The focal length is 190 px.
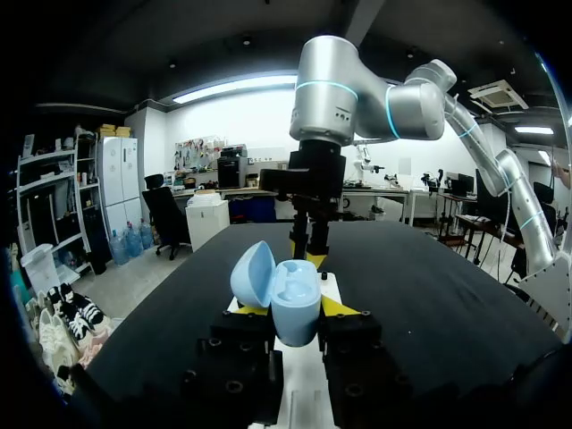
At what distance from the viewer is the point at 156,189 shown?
5.365 feet

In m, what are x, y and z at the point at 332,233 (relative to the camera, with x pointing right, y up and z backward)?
(0.099, -0.026, -0.565)

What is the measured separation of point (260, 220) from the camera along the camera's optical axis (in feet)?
9.374

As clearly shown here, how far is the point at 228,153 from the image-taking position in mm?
2537

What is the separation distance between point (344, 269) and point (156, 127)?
4.084 metres

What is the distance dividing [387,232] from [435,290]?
12.58 inches

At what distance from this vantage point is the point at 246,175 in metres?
2.727

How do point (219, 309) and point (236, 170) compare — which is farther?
point (236, 170)

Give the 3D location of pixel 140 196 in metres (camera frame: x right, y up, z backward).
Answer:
(-2.802, 0.514, -2.435)

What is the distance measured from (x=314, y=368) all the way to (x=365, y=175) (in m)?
2.866

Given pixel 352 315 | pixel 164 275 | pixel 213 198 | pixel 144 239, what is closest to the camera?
pixel 352 315

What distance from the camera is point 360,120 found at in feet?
0.846

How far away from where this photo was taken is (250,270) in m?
0.091

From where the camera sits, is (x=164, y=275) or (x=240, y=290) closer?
(x=240, y=290)

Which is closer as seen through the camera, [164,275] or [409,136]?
[409,136]

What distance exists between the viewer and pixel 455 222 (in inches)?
99.35

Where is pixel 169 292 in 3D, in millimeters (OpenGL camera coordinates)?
(-233, -122, -265)

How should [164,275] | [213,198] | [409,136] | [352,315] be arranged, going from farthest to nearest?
[213,198] > [164,275] > [409,136] > [352,315]

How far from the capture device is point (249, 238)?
21.31 inches

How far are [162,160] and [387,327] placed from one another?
13.454 feet

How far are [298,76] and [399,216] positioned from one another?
2.707 metres

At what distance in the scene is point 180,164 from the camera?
2934 millimetres

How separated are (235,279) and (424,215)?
3.756 meters
